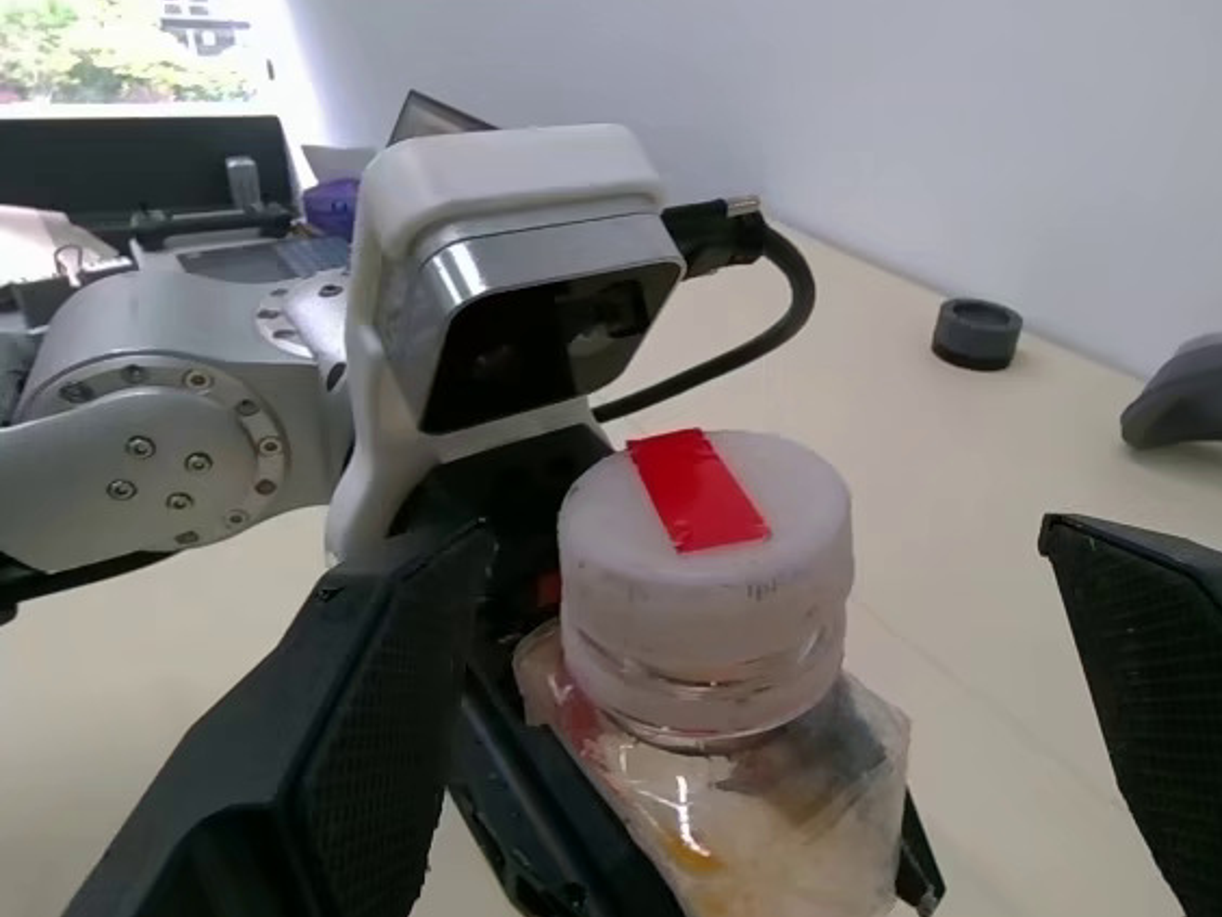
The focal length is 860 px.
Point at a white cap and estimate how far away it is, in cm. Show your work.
Pixel: (705, 642)
Endpoints: (564, 584), (850, 584)
Size in pixels = 850 - 564 = 286 px
Actual size ≈ 3.6 cm
Distance from the camera = focal length × actual size / size in pixels = 860 × 3.6 / 286 = 10.8 cm
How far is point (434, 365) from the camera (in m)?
0.13
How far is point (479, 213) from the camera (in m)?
0.12
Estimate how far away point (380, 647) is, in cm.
7.0
